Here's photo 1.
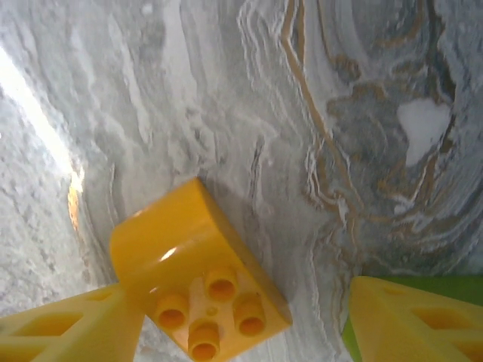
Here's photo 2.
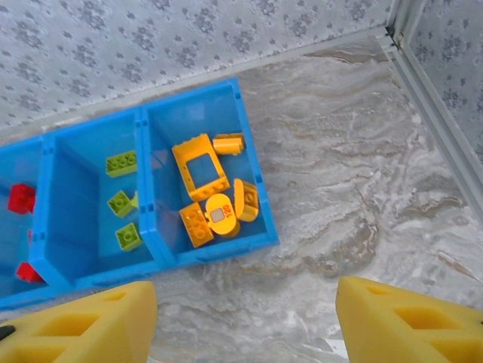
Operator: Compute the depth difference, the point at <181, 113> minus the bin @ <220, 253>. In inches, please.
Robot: 2.5
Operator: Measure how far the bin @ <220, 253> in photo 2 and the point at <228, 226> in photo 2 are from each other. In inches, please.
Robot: 1.7
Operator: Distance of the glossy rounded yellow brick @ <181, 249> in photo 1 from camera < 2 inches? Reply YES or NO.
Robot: NO
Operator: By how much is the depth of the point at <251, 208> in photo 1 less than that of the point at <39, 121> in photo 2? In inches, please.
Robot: 21.7
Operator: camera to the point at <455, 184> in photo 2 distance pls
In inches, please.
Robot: 16.8
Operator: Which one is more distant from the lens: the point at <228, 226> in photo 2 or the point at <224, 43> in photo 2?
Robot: point at <224, 43> in photo 2
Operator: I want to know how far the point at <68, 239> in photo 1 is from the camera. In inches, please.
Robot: 3.6
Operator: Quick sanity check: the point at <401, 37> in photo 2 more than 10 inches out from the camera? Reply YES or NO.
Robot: YES
